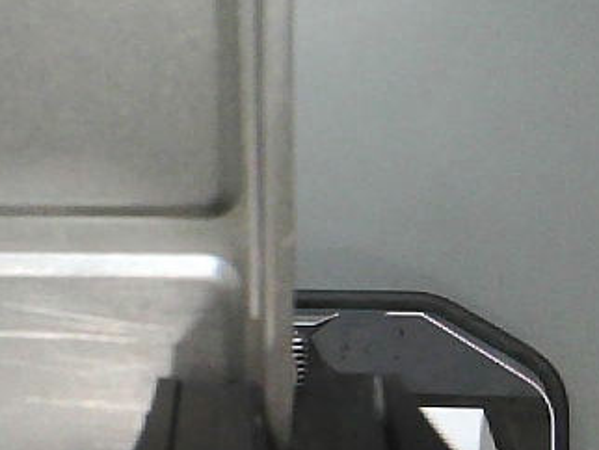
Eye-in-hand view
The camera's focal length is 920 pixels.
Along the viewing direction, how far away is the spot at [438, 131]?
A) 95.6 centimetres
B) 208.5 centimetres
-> A) 95.6 centimetres
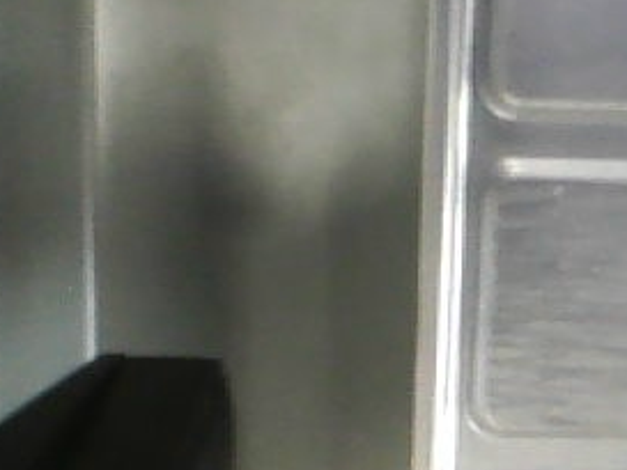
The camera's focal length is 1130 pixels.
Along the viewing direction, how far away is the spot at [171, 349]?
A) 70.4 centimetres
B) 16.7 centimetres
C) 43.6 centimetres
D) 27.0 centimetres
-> B) 16.7 centimetres
